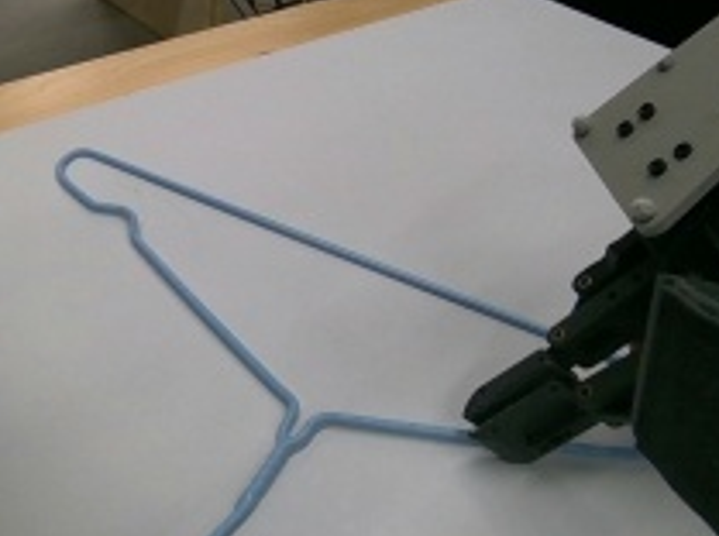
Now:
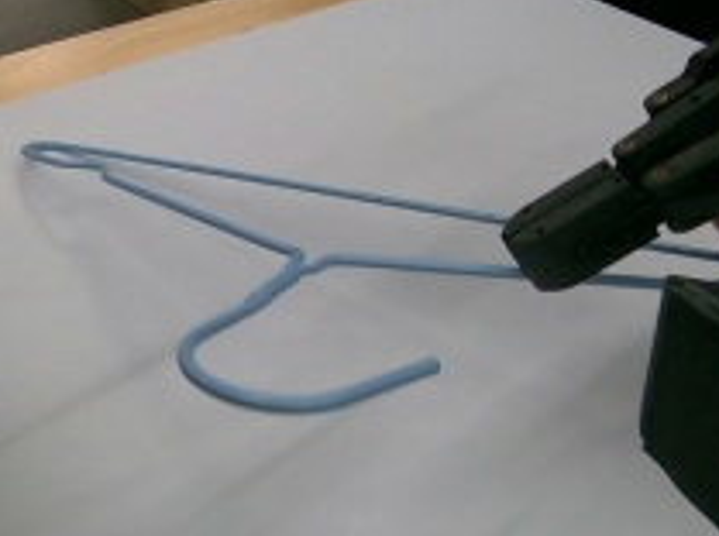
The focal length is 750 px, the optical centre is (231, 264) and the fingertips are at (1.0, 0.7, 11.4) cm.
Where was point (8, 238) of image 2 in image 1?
[33, 259]
